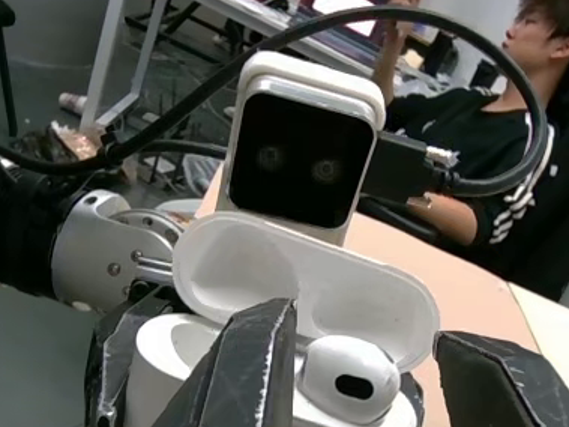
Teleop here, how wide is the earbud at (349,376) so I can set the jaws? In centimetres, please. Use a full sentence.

For the earbud at (349,376), the width is 1.8 centimetres.

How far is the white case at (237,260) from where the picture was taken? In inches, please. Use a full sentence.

Along the camera's viewing axis, the white case at (237,260) is 5.2 inches out.

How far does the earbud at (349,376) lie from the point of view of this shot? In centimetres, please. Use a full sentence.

The camera sees the earbud at (349,376) at a depth of 11.2 centimetres.

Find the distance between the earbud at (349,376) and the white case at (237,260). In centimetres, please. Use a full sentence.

A straight line from the earbud at (349,376) to the white case at (237,260) would be 3.9 centimetres long.

